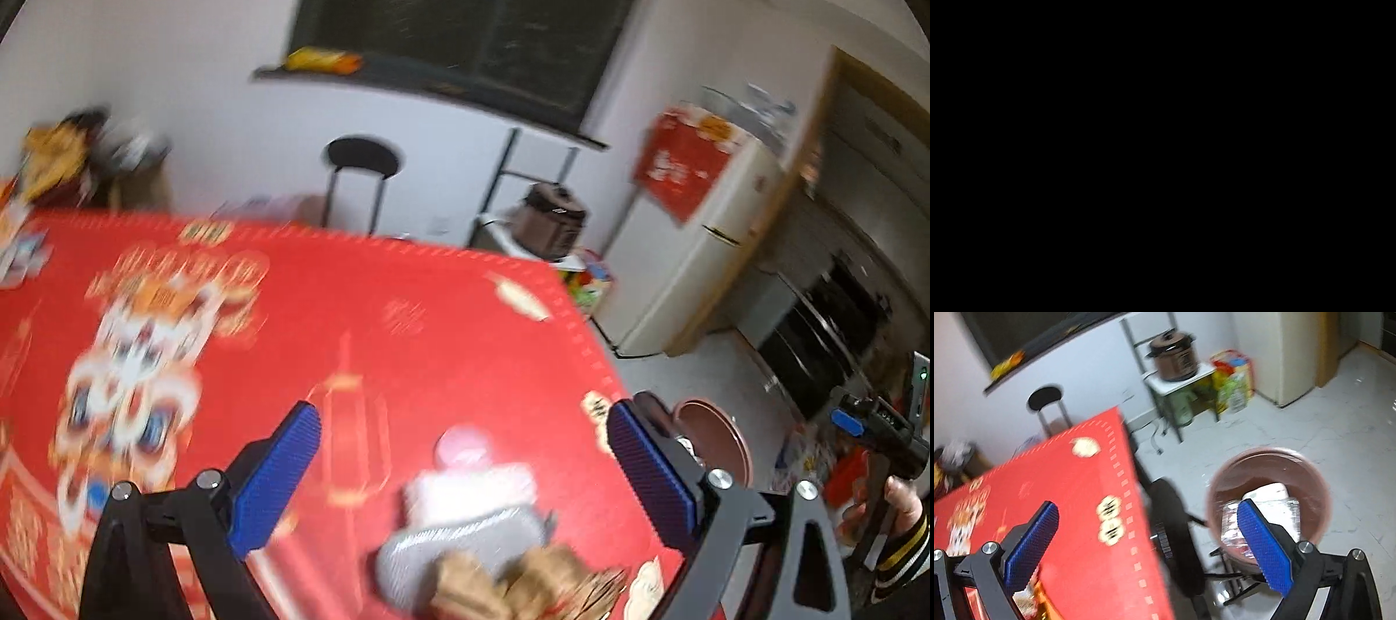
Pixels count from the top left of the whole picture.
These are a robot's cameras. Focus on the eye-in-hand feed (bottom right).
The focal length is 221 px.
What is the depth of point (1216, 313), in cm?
147.3
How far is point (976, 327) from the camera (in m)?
1.016
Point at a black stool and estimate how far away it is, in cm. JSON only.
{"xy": [1045, 395], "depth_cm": 112.3}
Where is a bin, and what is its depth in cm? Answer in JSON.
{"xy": [1269, 479], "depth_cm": 47.1}
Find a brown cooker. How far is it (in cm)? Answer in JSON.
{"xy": [1174, 356], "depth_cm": 115.7}
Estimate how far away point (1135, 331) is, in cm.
137.7
